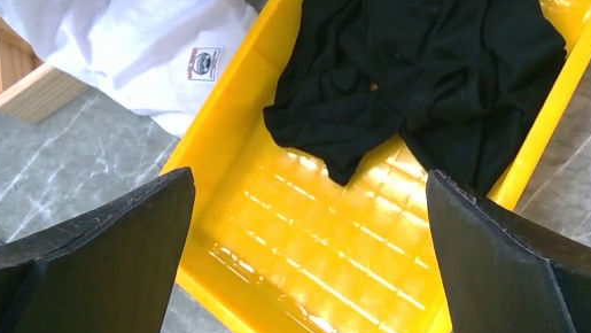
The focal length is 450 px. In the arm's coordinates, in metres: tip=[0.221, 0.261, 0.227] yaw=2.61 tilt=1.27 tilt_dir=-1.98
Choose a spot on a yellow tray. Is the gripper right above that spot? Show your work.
Yellow tray: at (326, 294)
Where the gripper would land: (426, 248)
Error right in the image ≈ -0.078 m
Error up in the image ≈ -0.032 m
Image right, in the arm's axes = (cos(yaw), sin(yaw)) = (cos(2.61), sin(2.61)) = (-0.862, 0.507)
Image up, in the arm's axes = (-sin(yaw), cos(yaw)) = (-0.507, -0.862)
Move = error right * image right + error up * image up = -0.078 * (-0.862, 0.507) + (-0.032) * (-0.507, -0.862) = (0.083, -0.012) m
New position = tip + move = (0.221, 0.261) + (0.083, -0.012) = (0.304, 0.249) m
Distance to move = sqrt(0.083^2 + (-0.012)^2) = 0.084 m
Lined up (within 0.02 m)? 0.084 >= 0.02, so no
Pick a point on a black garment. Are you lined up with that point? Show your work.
Black garment: at (428, 59)
Where the gripper would land: (426, 248)
Error right in the image ≈ 0.020 m
Error up in the image ≈ 0.134 m
Image right, in the arm's axes = (cos(yaw), sin(yaw)) = (cos(2.61), sin(2.61)) = (-0.862, 0.507)
Image up, in the arm's axes = (-sin(yaw), cos(yaw)) = (-0.507, -0.862)
Move = error right * image right + error up * image up = 0.020 * (-0.862, 0.507) + 0.134 * (-0.507, -0.862) = (-0.085, -0.105) m
New position = tip + move = (0.221, 0.261) + (-0.085, -0.105) = (0.136, 0.156) m
Distance to move = sqrt((-0.085)^2 + (-0.105)^2) = 0.135 m
Lined up (within 0.02 m)? 0.135 >= 0.02, so no
